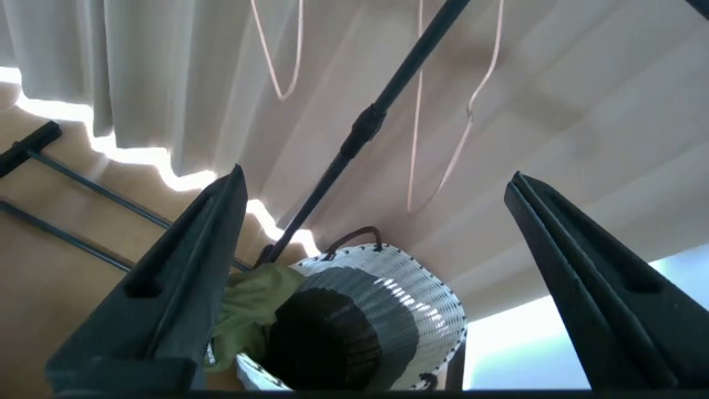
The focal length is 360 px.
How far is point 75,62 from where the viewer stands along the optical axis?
84.9cm

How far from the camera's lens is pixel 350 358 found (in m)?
1.05

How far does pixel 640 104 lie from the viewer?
0.67m

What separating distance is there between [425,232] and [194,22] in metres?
0.79

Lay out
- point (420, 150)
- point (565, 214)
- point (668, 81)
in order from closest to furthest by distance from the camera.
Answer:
point (565, 214) < point (668, 81) < point (420, 150)

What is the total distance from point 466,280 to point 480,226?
0.850ft

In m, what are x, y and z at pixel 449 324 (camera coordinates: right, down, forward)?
(0.222, 0.291, 0.852)

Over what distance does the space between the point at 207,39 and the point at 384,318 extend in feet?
2.64

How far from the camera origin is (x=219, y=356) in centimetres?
58.1

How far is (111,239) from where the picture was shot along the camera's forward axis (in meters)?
0.93

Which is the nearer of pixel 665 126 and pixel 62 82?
pixel 665 126

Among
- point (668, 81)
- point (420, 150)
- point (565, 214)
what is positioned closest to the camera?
point (565, 214)

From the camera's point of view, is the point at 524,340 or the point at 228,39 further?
the point at 524,340

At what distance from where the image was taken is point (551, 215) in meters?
0.15

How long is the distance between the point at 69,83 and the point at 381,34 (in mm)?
817

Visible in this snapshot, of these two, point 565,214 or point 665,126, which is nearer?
point 565,214

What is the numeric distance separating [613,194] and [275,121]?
79.5cm

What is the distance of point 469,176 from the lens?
0.90 m

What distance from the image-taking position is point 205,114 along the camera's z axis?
0.90m

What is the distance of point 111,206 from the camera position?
0.96 meters

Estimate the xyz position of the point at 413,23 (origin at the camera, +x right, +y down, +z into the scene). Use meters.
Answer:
(0.101, -0.306, 0.619)

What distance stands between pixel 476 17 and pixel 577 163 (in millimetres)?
418

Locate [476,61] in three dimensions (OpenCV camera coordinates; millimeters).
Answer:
(222, -255, 658)
